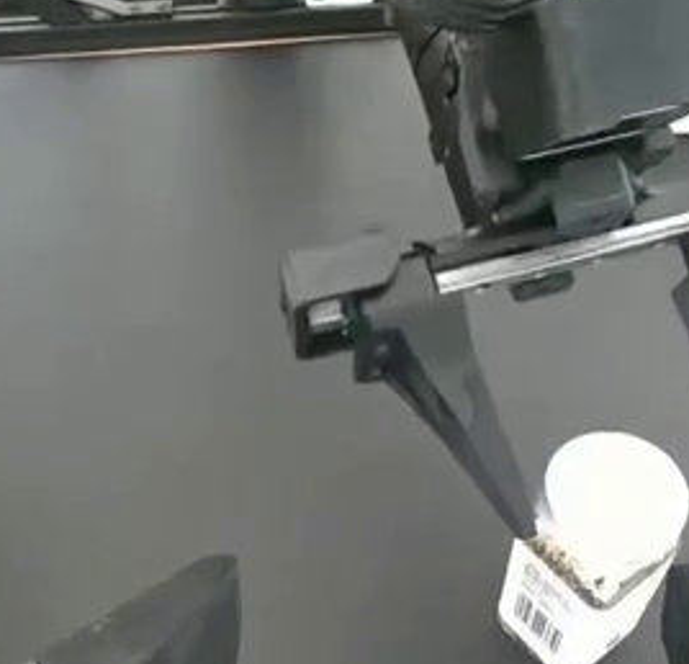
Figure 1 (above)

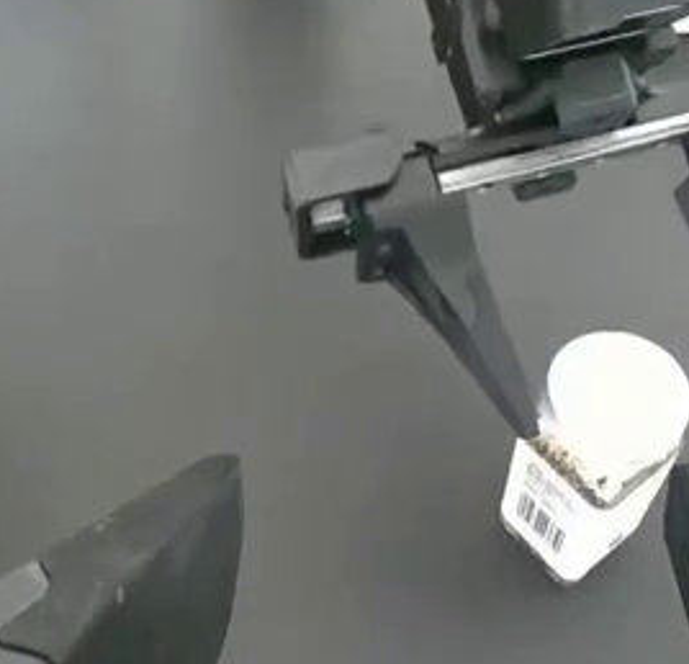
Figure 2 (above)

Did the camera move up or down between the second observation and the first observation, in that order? up
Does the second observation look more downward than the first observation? yes
